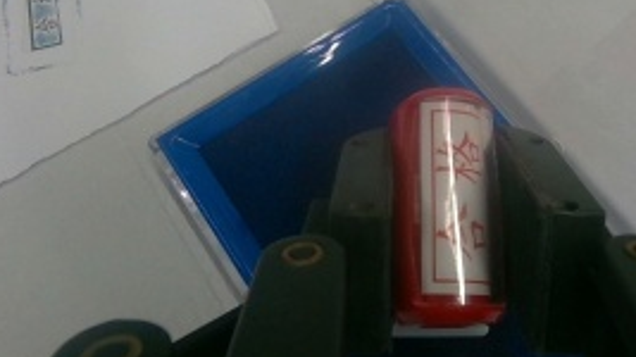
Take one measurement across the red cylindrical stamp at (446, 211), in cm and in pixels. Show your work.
Physical span ≈ 4.5 cm
Edge pixels: (442, 88), (450, 326)
Span in the image = √((450 − 442)² + (326 − 88)²) = 238 px
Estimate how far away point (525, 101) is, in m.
0.17
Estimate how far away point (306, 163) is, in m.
0.14
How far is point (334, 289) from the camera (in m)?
0.06
